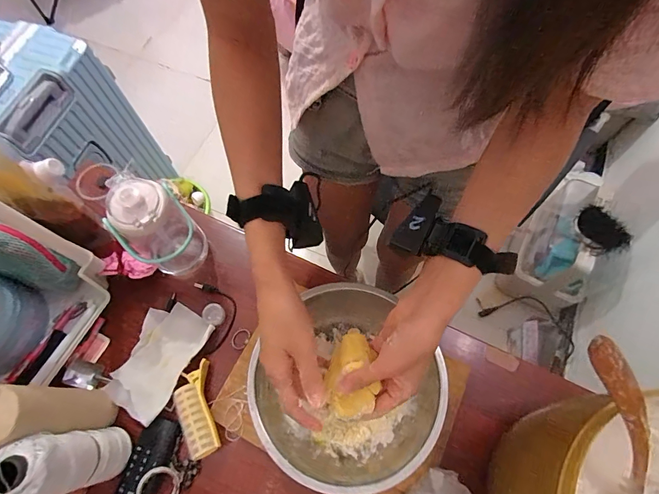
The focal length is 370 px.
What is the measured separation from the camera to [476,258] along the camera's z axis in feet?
1.136

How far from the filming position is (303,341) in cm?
33.4

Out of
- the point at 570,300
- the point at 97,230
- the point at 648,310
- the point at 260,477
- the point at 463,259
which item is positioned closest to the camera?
the point at 463,259

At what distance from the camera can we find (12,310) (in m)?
0.471

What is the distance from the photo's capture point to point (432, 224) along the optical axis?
37.4 centimetres

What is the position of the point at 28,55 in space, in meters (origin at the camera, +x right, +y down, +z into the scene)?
(-0.676, -0.431, 0.821)

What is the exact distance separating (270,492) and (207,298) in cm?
26.4

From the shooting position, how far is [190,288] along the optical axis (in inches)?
21.35

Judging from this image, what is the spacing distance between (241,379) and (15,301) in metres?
0.310

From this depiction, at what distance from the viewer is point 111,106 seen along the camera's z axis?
984 mm

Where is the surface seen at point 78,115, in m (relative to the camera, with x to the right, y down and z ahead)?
(-0.615, -0.323, 0.895)

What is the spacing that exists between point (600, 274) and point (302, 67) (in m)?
1.120

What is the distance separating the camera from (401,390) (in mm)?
367

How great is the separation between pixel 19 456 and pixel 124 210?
0.822ft

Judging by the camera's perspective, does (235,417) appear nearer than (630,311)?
Yes

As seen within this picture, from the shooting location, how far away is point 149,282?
55.0cm

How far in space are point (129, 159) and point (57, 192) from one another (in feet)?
2.350

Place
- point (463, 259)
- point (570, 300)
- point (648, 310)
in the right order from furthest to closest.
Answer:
1. point (570, 300)
2. point (648, 310)
3. point (463, 259)

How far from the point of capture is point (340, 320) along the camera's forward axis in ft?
1.677

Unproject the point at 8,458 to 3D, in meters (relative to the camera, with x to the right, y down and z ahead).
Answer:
(-0.280, 0.185, 0.318)

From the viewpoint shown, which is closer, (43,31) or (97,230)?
(97,230)

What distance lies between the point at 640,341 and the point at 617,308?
0.372ft

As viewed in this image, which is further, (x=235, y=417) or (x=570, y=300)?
(x=570, y=300)
